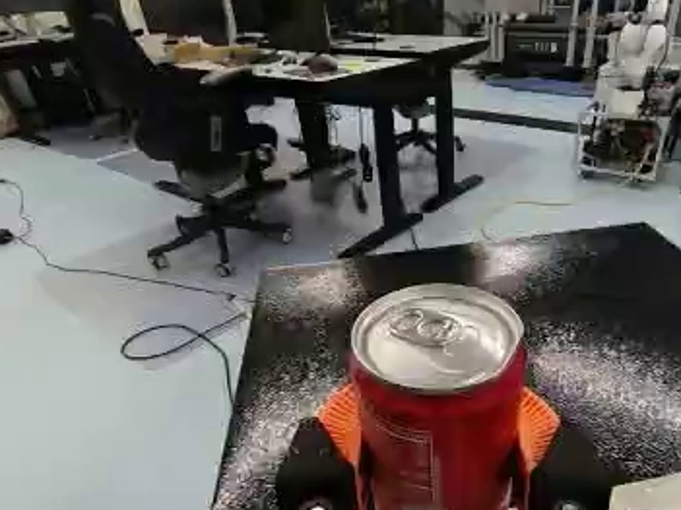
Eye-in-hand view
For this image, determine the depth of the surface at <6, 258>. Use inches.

104.5 inches

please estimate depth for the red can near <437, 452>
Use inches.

5.3 inches

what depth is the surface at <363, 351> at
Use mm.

143 millimeters

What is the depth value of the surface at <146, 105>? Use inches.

78.1 inches

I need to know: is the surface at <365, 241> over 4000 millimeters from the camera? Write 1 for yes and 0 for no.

0

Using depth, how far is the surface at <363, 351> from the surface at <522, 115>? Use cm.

447.4 centimeters

